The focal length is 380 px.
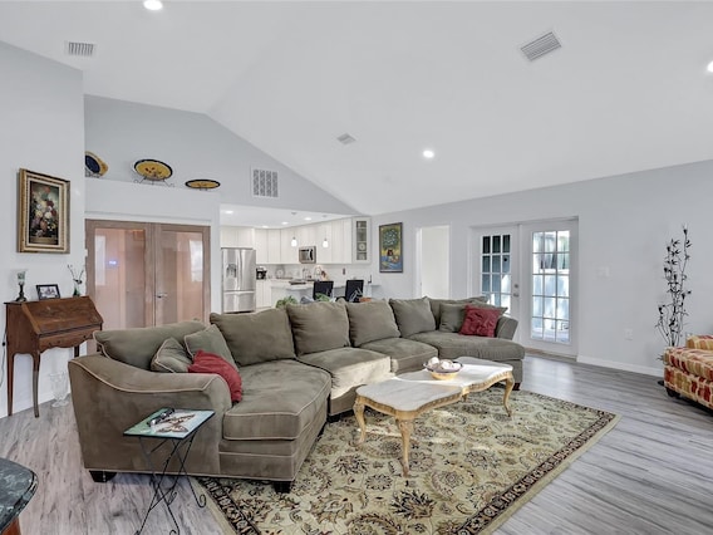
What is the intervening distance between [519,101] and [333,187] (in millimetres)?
3997

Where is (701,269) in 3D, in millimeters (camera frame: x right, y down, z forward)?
(3674, 19, 3957)

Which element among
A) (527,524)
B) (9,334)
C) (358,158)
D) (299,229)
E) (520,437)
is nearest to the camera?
(527,524)

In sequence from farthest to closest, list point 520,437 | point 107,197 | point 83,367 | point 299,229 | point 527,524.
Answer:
1. point 299,229
2. point 107,197
3. point 520,437
4. point 83,367
5. point 527,524

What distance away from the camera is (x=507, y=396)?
10.6 ft

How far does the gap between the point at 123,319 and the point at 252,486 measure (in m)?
3.94

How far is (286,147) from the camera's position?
252 inches

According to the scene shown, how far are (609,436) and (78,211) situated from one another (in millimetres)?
5323

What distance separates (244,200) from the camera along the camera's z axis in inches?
259

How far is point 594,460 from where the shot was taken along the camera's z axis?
2503 millimetres

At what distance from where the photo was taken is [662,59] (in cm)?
302

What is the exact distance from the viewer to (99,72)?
175 inches

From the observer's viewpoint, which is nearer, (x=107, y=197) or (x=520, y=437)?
(x=520, y=437)

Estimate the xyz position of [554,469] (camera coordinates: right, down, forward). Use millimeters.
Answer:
(1254, 1276, 2389)

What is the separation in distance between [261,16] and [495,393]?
14.2 feet

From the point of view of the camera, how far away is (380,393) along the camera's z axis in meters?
2.64

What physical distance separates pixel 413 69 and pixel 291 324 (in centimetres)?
291

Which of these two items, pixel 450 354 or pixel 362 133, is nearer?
pixel 450 354

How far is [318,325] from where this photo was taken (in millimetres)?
3688

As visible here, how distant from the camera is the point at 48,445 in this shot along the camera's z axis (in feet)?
9.53

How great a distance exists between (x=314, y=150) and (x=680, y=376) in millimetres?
5429

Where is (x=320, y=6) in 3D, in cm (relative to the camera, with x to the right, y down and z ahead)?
(-33, -242, 360)
